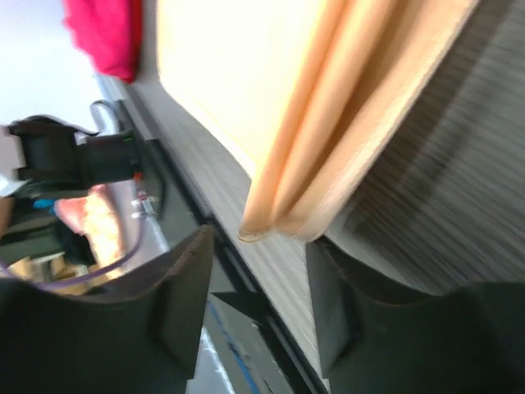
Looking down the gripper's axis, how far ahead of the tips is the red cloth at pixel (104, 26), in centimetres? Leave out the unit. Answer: 27.2
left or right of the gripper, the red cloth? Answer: left
